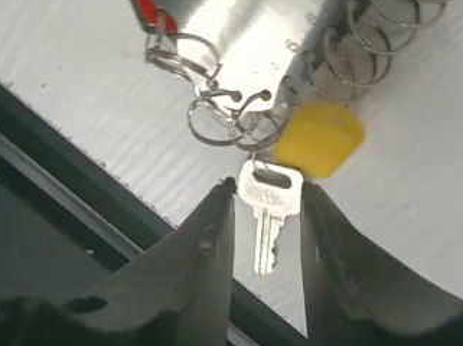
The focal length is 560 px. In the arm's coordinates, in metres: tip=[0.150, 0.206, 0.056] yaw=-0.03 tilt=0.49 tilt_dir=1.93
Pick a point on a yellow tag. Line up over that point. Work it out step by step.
Yellow tag: pixel (322, 134)
Where the gripper would land: (286, 132)
Error right in the image ≈ 0.012 m
Error up in the image ≈ 0.000 m
Image right, in the arm's axes = (cos(yaw), sin(yaw)) = (cos(-0.03), sin(-0.03)) = (1.000, -0.030)
Image up, in the arm's axes = (-sin(yaw), cos(yaw)) = (0.030, 1.000)
Move = error right × image right + error up × image up = 0.012 × (1.000, -0.030) + 0.000 × (0.030, 1.000) = (0.012, 0.000) m
Target = tip + move = (0.150, 0.206) + (0.012, 0.000) = (0.162, 0.206) m
Length of the move = √(0.012² + 0.000²) = 0.012 m
Lined up before the move (within 0.02 m)? 0.012 < 0.02, so yes
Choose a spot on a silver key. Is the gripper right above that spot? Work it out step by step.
Silver key: pixel (274, 198)
Where the gripper would land: (286, 132)
Error right in the image ≈ -0.006 m
Error up in the image ≈ -0.031 m
Image right, in the arm's axes = (cos(yaw), sin(yaw)) = (cos(-0.03), sin(-0.03)) = (1.000, -0.030)
Image up, in the arm's axes = (-sin(yaw), cos(yaw)) = (0.030, 1.000)
Move = error right × image right + error up × image up = -0.006 × (1.000, -0.030) + (-0.031) × (0.030, 1.000) = (-0.007, -0.031) m
Target = tip + move = (0.150, 0.206) + (-0.007, -0.031) = (0.143, 0.175) m
Length of the move = √((-0.007)² + (-0.031)²) = 0.032 m
Lined up (within 0.02 m)? 0.032 ≥ 0.02, so no
